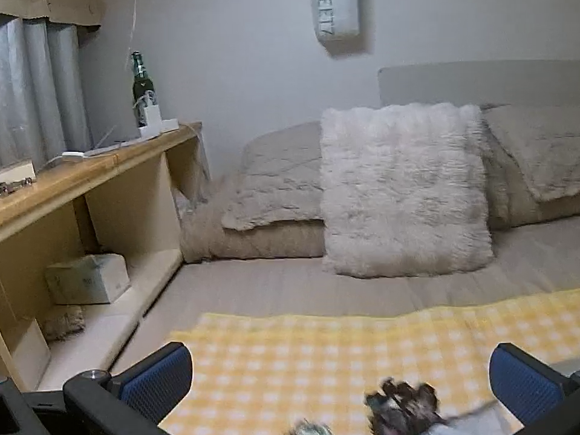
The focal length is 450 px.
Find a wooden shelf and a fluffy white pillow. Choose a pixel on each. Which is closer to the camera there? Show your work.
Wooden shelf: pixel (9, 212), depth ≈ 44.0 cm
Fluffy white pillow: pixel (403, 193), depth ≈ 90.4 cm
Compare the depths: 44.0 < 90.4
Closer: wooden shelf
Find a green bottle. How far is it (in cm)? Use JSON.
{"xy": [140, 85], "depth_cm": 120.4}
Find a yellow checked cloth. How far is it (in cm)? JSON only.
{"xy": [342, 357], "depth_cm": 67.4}
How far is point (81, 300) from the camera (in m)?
0.818
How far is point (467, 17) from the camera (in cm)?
123.6
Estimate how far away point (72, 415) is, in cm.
8.4
